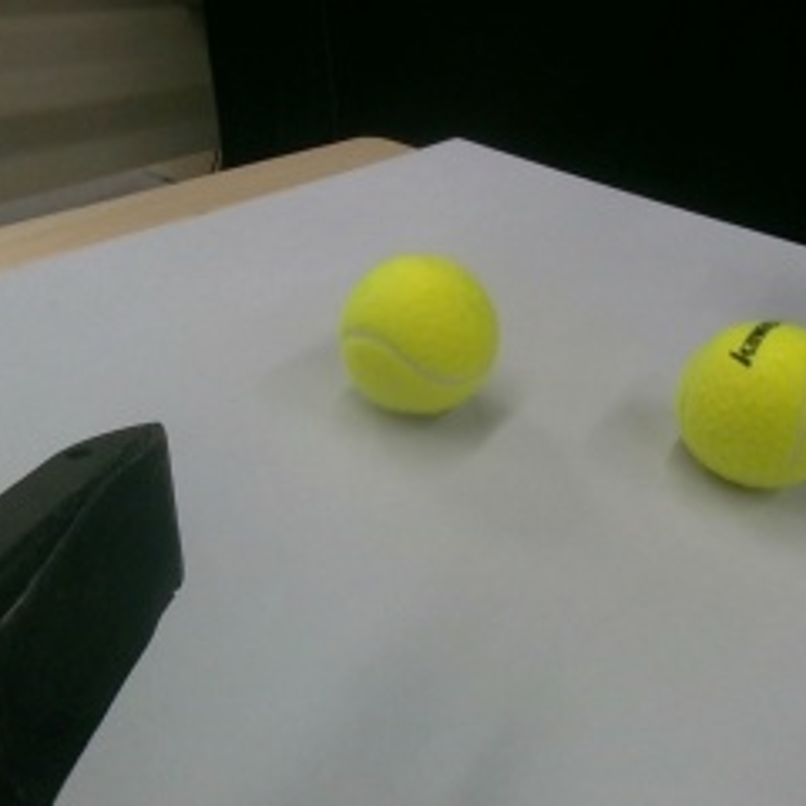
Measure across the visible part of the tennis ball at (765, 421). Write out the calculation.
Physical span: about 6.3 cm
Opposite edges: (765, 324), (765, 488)
Span in the image = 488 - 324 = 164 px
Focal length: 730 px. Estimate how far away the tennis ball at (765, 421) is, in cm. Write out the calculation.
Depth = focal length * physical span / span in the image = 730 * 6.3 / 164 = 28.0 cm
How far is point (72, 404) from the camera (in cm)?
29.7
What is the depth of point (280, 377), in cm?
32.9
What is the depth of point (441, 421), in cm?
31.6
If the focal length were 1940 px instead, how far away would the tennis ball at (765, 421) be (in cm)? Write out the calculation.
Depth = focal length * physical span / span in the image = 1940 * 6.3 / 164 = 74.5 cm
